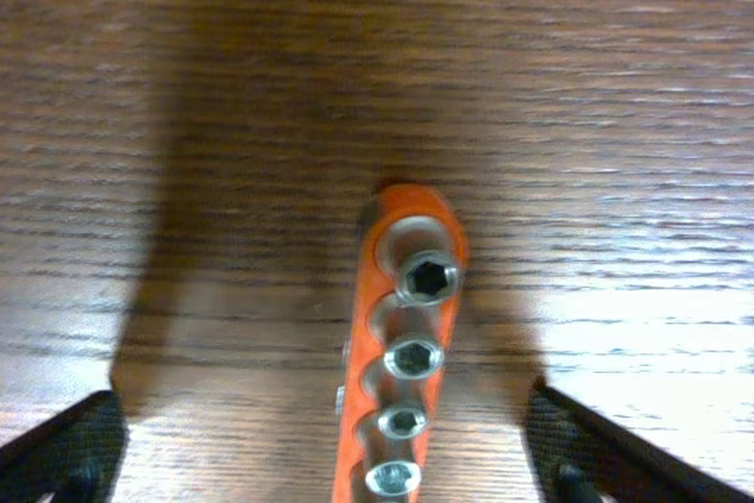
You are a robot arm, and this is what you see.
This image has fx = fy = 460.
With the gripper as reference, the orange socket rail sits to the right.
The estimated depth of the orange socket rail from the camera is 7 cm.
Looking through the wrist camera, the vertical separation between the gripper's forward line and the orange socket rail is 5 cm up.
